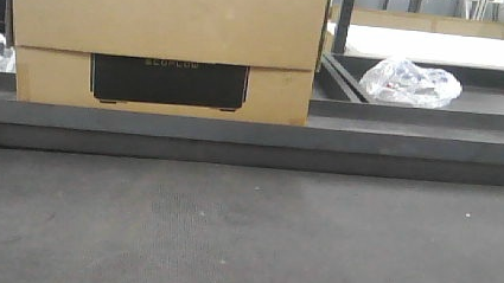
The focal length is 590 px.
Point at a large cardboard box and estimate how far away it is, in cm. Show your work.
Position in the image: (122, 30)
Edges: (14, 19), (319, 49)
Apparent size = sqrt((319 - 14)**2 + (49 - 19)**2) = 306 px
Real size ~ 45.1 cm
Distance = focal length * real size / apparent size = 590 * 45.1 / 306 = 87.0 cm
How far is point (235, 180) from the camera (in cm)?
89.5
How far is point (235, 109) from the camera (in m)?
0.941
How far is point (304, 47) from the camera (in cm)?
90.5
